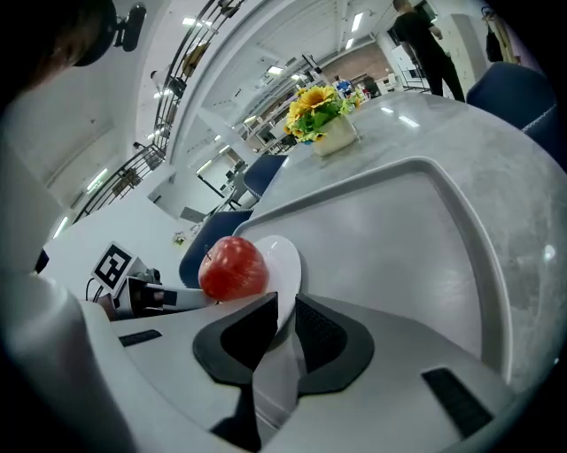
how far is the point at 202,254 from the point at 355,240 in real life 16.5 inches
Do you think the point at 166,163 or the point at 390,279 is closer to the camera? the point at 390,279
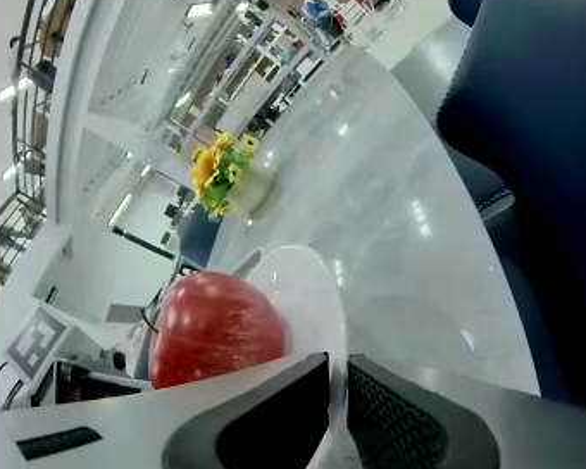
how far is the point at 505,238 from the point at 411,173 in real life 9.0 inches
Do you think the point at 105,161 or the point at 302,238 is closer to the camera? the point at 302,238
